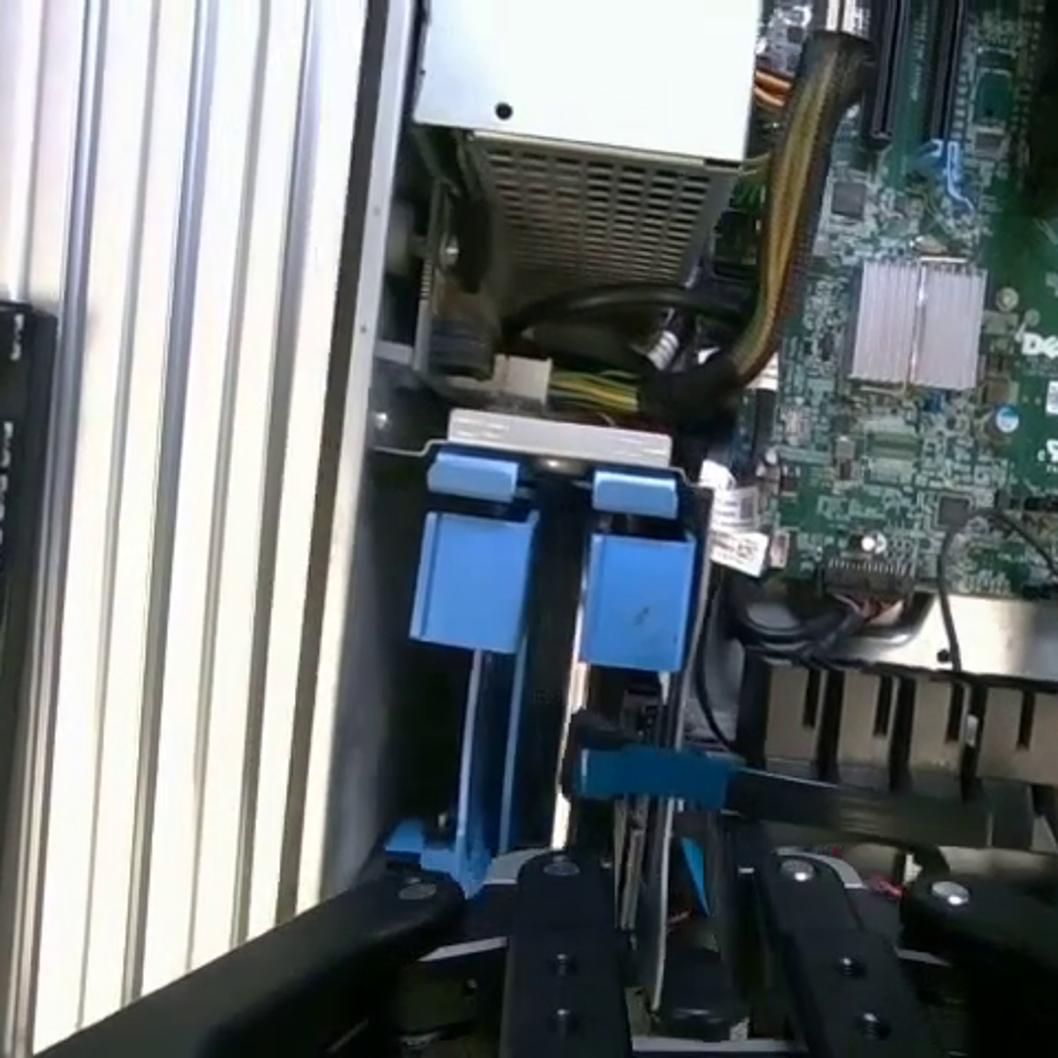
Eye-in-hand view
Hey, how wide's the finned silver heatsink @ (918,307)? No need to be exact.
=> about 4 cm
